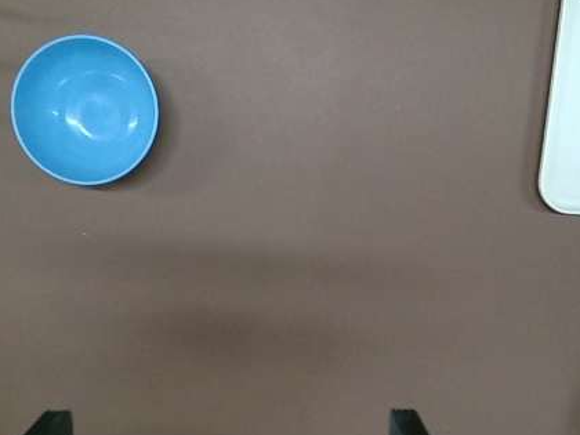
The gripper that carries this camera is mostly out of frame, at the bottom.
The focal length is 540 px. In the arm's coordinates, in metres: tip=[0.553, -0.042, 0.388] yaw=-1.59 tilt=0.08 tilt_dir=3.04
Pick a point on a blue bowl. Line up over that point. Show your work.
Blue bowl: pixel (83, 95)
Spot straight below the gripper: (259, 214)
Offset right in the image: about -0.168 m
Offset up in the image: about 0.121 m
Image right, in the arm's axes = (cos(yaw), sin(yaw)) = (cos(-1.59), sin(-1.59)) = (-0.019, -1.000)
Image up, in the arm's axes = (-sin(yaw), cos(yaw)) = (1.000, -0.019)
Move = offset right * image right + offset up * image up = -0.168 * (-0.019, -1.000) + 0.121 * (1.000, -0.019) = (0.124, 0.166) m
New position = tip + move = (0.553, -0.042) + (0.124, 0.166) = (0.677, 0.124) m
Length of the move = sqrt(0.124^2 + 0.166^2) = 0.207 m
Lined up already (within 0.02 m)? 0.207 >= 0.02, so no
